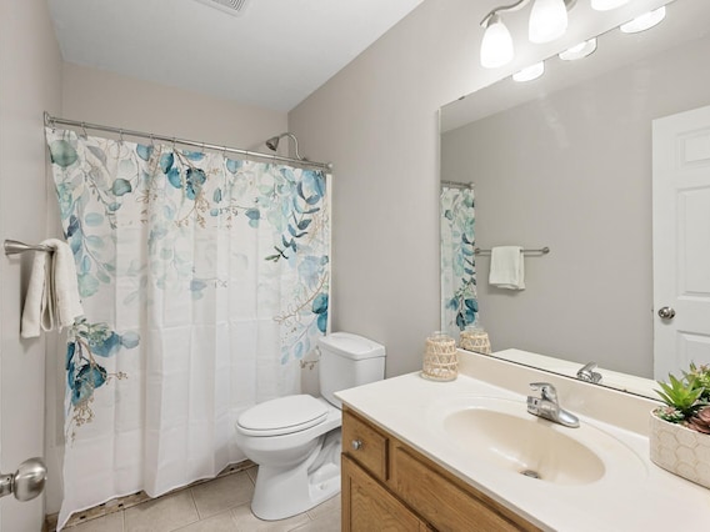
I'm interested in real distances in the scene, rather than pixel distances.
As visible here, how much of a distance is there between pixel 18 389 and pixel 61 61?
6.22 feet

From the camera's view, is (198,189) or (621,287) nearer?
(621,287)

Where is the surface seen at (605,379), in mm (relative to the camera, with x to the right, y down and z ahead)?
(741, 334, 1079)

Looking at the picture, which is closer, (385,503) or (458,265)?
(385,503)

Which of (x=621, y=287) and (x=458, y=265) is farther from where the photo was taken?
(x=458, y=265)

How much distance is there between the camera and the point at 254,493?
1.86m

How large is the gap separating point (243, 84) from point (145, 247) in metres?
1.28

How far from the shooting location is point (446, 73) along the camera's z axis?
5.10 ft

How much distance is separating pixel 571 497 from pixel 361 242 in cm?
154

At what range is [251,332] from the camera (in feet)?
6.89

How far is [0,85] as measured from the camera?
1.01 metres

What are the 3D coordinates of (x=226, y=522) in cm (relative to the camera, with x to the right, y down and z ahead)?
(-60, 121, 173)

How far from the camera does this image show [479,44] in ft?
4.66

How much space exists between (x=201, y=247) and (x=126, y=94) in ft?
3.95

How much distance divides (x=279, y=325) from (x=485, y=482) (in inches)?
62.7

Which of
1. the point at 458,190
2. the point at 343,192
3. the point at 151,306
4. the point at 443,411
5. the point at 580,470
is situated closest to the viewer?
the point at 580,470

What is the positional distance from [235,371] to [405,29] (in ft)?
6.48

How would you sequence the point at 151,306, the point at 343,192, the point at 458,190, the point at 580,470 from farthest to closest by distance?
1. the point at 343,192
2. the point at 151,306
3. the point at 458,190
4. the point at 580,470

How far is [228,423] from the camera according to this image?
2.05 meters

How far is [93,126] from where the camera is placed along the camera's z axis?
1673mm

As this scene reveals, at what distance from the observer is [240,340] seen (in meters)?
2.07

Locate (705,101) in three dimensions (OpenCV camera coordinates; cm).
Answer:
(86, -40, 90)

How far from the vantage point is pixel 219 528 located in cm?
169
